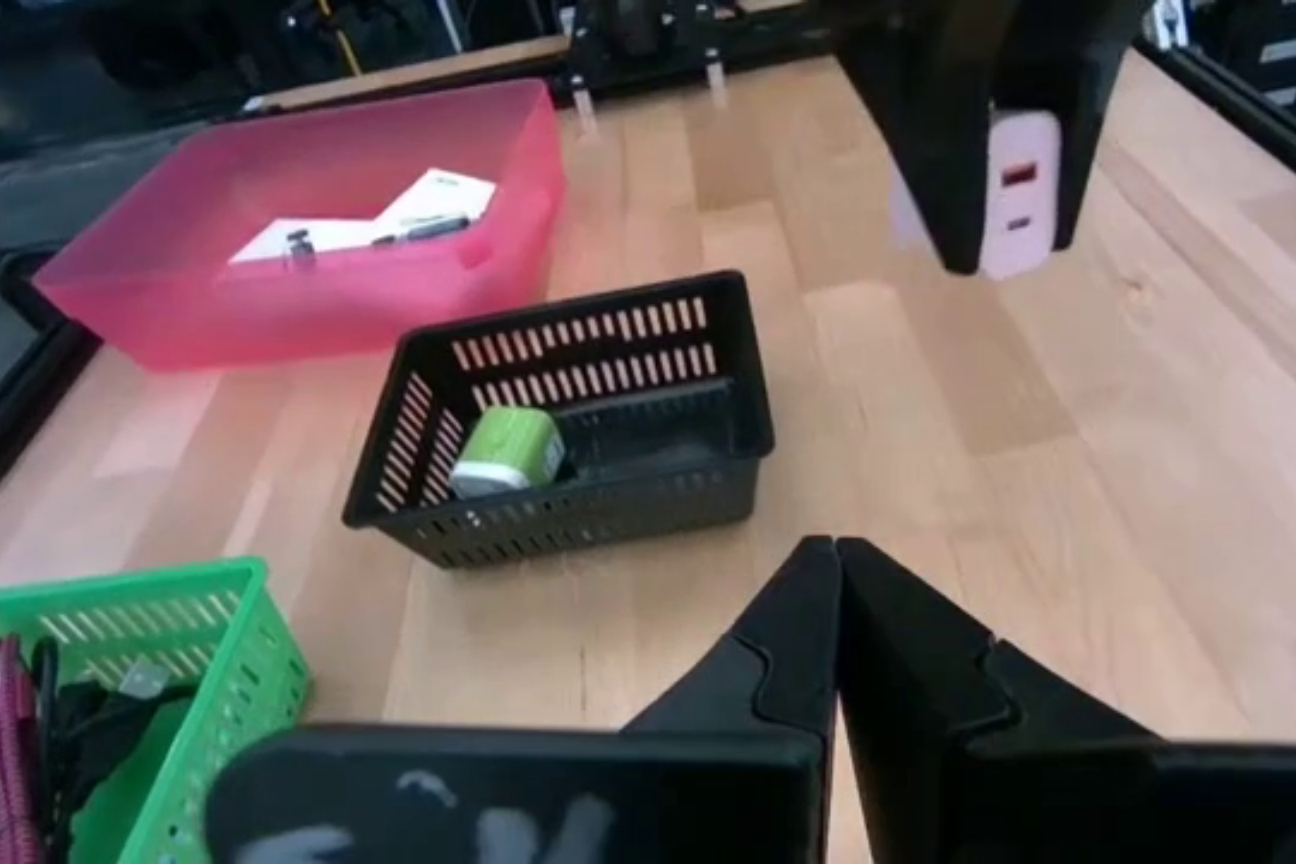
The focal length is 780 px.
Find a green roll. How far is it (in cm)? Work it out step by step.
Location: (512, 450)
Opposite edges: (459, 452), (565, 452)
Size in the image = 565 − 459 = 106 px
Real size ≈ 4.2 cm
Distance = focal length × real size ÷ size in the image = 780 × 4.2 ÷ 106 = 30.9 cm
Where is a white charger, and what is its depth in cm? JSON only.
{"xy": [1016, 188], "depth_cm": 20.9}
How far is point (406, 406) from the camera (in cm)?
32.3
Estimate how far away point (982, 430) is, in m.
0.326
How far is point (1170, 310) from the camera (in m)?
0.360
